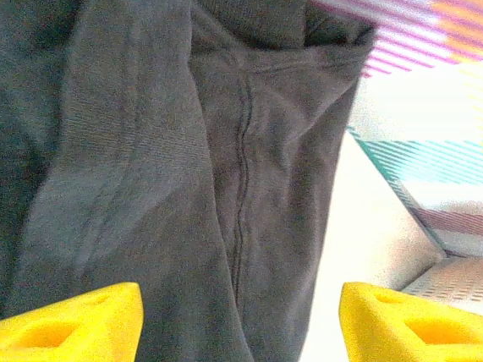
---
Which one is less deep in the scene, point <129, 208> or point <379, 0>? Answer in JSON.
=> {"estimate": "point <129, 208>"}
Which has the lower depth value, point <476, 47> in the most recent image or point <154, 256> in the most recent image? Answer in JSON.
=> {"estimate": "point <154, 256> in the most recent image"}
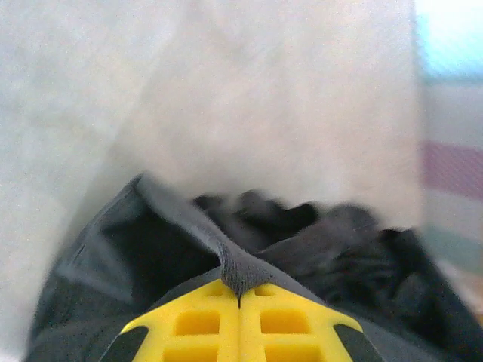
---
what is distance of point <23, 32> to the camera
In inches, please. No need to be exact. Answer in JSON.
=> {"estimate_in": 6}
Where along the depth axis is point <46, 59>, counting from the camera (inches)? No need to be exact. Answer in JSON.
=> {"estimate_in": 6}
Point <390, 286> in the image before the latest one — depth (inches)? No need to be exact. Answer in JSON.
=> {"estimate_in": 14}
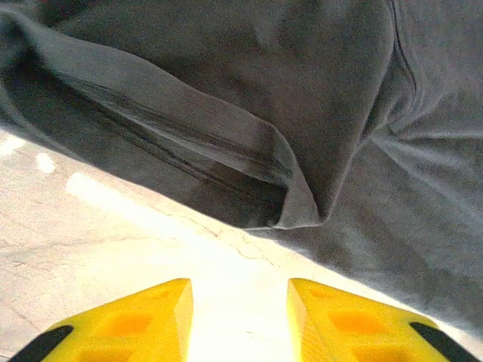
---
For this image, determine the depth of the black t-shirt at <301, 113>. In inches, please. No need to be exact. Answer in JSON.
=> {"estimate_in": 7}
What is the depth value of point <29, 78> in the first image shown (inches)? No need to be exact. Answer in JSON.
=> {"estimate_in": 4}
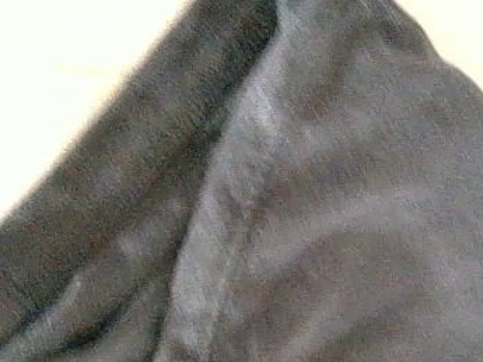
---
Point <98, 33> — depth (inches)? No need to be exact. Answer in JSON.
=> {"estimate_in": 6}
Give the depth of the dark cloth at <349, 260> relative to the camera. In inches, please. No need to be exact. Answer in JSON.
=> {"estimate_in": 7}
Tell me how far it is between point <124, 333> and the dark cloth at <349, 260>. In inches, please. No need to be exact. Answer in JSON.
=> {"estimate_in": 3}
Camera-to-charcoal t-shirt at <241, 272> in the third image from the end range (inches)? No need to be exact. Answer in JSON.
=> {"estimate_in": 3}
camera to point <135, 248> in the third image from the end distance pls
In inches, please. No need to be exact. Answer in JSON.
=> {"estimate_in": 8}
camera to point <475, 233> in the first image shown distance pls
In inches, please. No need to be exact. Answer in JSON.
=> {"estimate_in": 16}
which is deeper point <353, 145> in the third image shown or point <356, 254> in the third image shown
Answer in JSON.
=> {"estimate": "point <356, 254> in the third image shown"}
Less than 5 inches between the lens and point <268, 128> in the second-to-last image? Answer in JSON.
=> {"estimate": false}
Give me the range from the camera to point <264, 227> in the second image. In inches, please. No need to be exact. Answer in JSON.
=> {"estimate_in": 10}
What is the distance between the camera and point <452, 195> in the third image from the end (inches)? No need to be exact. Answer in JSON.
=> {"estimate_in": 17}
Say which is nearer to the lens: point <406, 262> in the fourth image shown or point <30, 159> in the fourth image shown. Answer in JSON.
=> {"estimate": "point <30, 159> in the fourth image shown"}
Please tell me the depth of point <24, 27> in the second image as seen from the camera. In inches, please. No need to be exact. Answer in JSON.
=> {"estimate_in": 6}
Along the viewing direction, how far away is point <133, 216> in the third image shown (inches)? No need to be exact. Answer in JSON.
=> {"estimate_in": 7}
